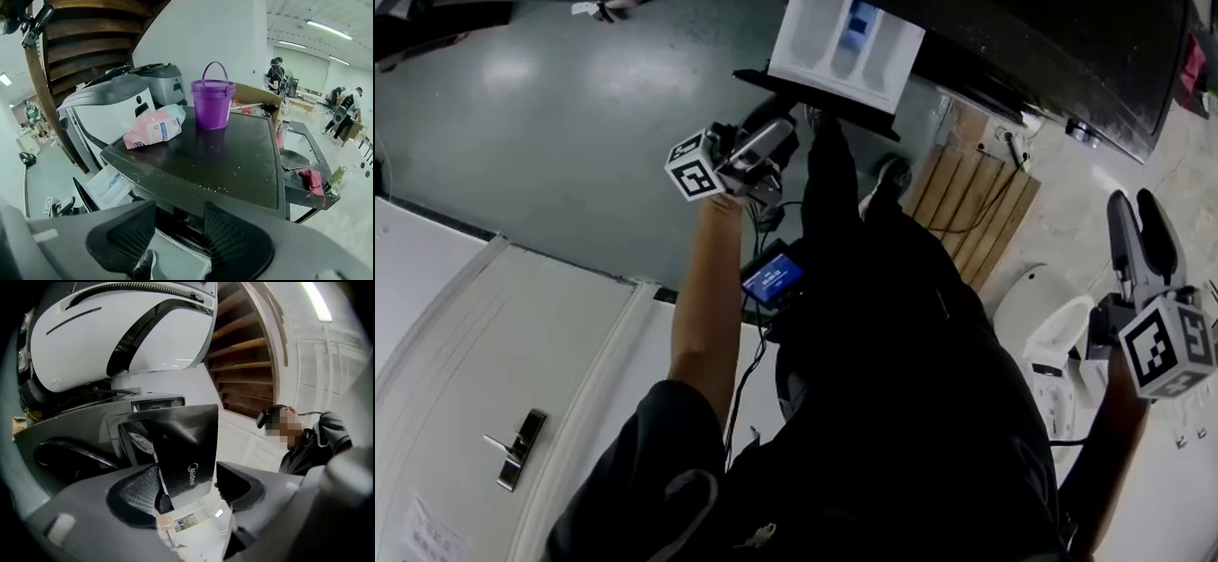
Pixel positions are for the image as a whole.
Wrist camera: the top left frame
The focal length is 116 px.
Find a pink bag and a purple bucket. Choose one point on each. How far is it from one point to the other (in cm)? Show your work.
Pink bag: at (154, 125), depth ≈ 36.6 cm
Purple bucket: at (212, 102), depth ≈ 38.1 cm
Offset across the image ≈ 21.4 cm
Depth offset = 38.1 - 36.6 = 1.5 cm
Distance = √(offset across the image² + depth offset²) = √(21.4² + 1.5²) = 21.5 cm
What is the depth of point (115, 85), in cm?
54.9
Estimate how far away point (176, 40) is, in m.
1.140
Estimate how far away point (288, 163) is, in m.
0.581
